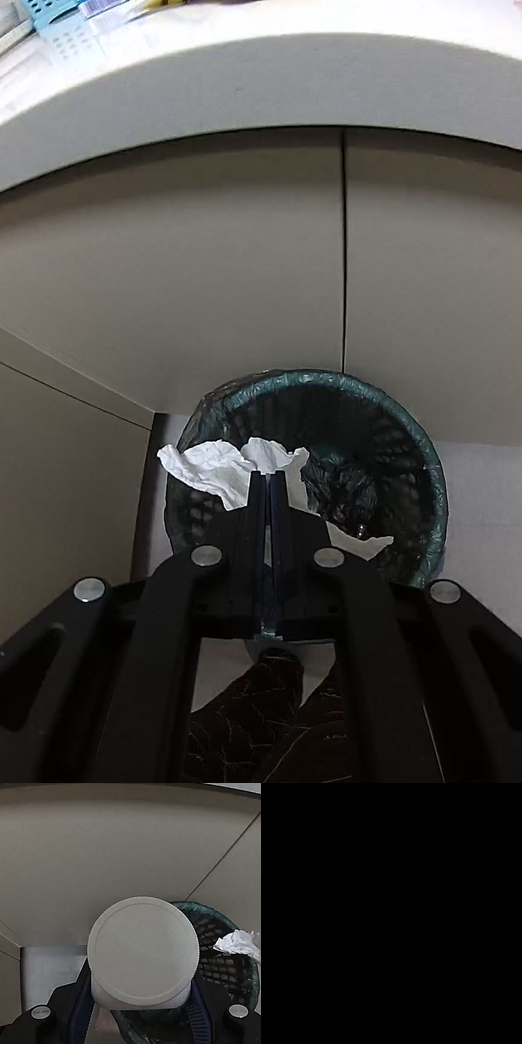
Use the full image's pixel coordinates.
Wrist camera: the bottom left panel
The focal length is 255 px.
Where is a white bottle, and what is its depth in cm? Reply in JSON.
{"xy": [143, 954], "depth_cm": 8.0}
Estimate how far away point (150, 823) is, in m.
0.253
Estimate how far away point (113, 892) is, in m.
0.411
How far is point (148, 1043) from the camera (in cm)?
35.9
